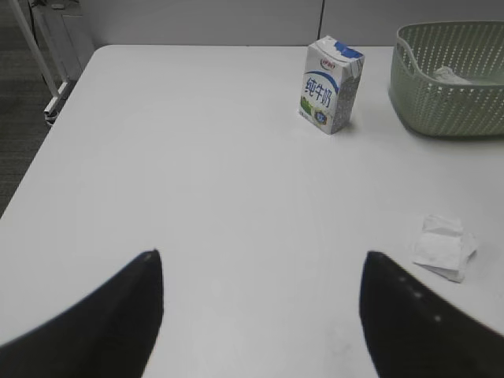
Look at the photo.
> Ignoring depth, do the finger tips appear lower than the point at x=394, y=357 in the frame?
no
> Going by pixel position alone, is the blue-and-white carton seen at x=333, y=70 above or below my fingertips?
above
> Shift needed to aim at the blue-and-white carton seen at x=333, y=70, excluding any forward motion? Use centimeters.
right by 9.0 cm, then up by 3.1 cm
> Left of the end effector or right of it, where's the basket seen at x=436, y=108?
right
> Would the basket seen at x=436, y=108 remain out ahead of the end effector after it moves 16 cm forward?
yes
